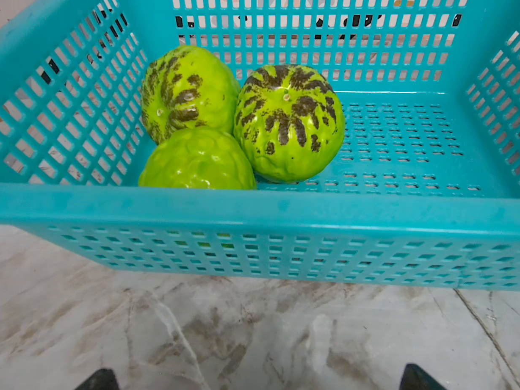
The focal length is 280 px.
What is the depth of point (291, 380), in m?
0.144
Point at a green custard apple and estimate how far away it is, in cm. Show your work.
Pixel: (290, 119)
Edge pixels: (235, 117), (344, 128)
Span in the image = sqrt((344 - 235)^2 + (128 - 117)^2) = 110 px
Actual span ≈ 6.9 cm
Depth = focal length * actual span / span in the image = 280 * 6.9 / 110 = 17.6 cm
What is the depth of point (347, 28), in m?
0.245
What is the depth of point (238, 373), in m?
0.146
